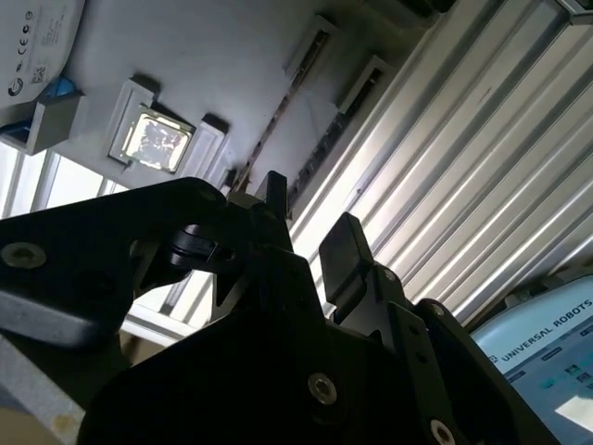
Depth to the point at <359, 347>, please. Measured from the camera, the point at <359, 347> is 8.4 cm away.
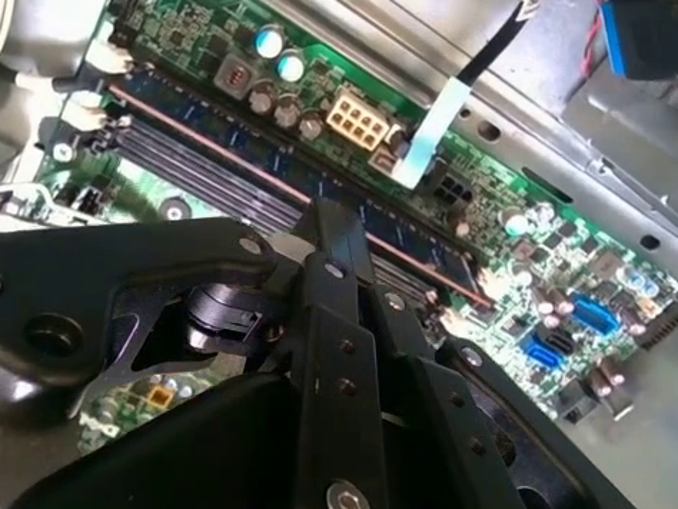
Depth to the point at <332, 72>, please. Measured from the camera, the point at <332, 72> is 18.2 cm away.
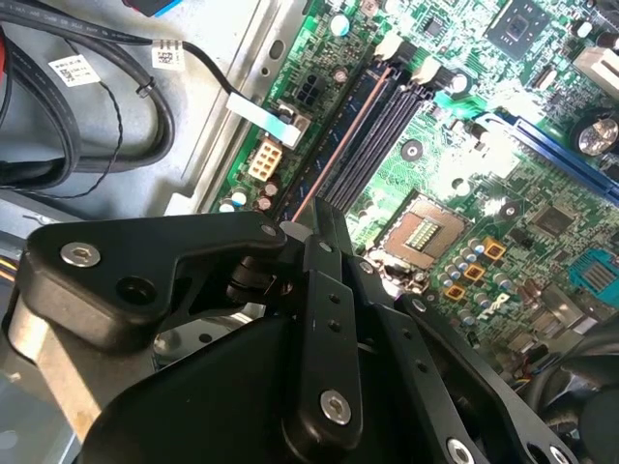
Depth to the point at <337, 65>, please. Measured from the camera, the point at <337, 65> is 18.0 cm away.
